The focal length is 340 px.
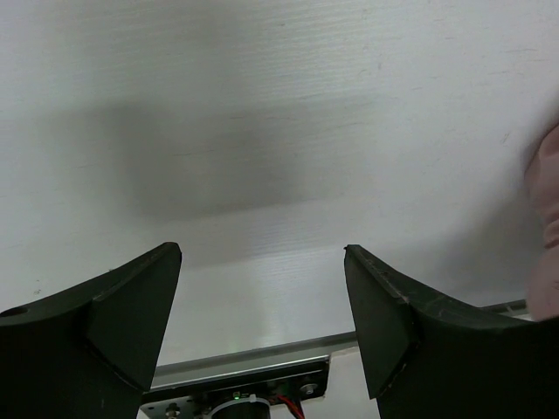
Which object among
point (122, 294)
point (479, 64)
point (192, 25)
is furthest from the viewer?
point (479, 64)

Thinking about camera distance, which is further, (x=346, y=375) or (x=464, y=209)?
(x=346, y=375)

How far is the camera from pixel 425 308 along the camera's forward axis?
78 mm

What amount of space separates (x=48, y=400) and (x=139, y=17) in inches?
4.95

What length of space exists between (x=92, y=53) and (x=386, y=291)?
0.138 m

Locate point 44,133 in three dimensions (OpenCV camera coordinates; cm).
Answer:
(-10.2, -3.5, 15.2)

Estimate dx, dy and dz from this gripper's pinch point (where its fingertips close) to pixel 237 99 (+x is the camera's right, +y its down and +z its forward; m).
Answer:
(-0.011, -0.068, 0.005)

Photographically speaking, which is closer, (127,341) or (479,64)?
(127,341)

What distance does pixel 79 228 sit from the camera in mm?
191

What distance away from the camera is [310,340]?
327 mm

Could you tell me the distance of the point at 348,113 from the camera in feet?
0.550

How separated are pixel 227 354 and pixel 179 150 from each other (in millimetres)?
228

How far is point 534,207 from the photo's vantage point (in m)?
0.225

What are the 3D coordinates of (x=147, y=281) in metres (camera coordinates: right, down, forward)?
(-0.042, 0.023, 0.114)

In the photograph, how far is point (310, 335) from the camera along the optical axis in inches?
12.62

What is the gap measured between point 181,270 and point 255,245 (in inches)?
2.09

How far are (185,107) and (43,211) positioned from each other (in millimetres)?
98

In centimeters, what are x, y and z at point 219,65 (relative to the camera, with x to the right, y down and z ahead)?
(-2.2, -6.2, 14.3)

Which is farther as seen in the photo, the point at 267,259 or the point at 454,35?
the point at 267,259

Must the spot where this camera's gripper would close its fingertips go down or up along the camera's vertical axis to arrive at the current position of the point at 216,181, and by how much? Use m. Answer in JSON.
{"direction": "up", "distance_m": 0.034}

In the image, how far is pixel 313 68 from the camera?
0.492 ft

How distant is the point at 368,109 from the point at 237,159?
0.070m

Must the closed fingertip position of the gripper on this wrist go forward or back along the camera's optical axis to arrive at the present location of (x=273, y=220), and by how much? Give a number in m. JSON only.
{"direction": "forward", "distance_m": 0.060}

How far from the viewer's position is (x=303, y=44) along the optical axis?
0.467 feet

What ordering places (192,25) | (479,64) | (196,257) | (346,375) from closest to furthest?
(192,25)
(479,64)
(196,257)
(346,375)

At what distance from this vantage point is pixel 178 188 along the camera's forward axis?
18.3 cm

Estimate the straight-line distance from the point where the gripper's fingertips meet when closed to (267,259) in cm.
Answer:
8.7
